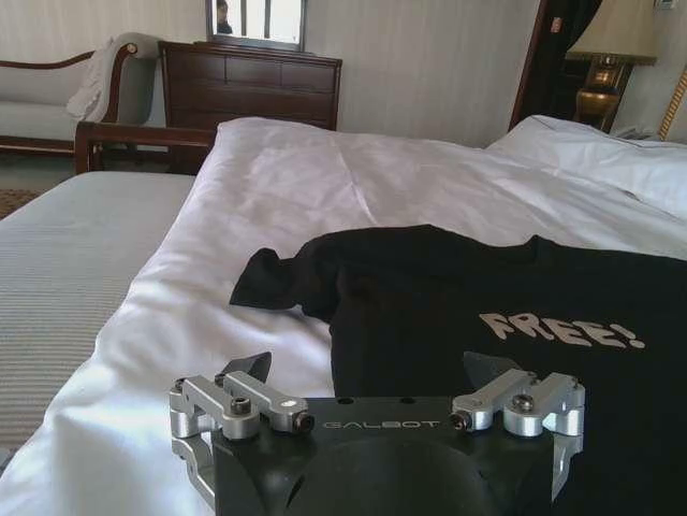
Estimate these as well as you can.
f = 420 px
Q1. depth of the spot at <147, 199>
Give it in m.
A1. 1.19m

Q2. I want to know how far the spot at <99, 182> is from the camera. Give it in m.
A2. 1.29m

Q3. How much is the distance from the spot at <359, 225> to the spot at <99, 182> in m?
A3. 1.04m

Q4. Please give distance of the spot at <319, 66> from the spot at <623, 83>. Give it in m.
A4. 1.82m

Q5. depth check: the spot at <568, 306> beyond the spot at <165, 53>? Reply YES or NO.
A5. NO

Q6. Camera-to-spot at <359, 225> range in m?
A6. 0.63m

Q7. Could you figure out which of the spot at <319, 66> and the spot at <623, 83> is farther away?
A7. the spot at <319, 66>

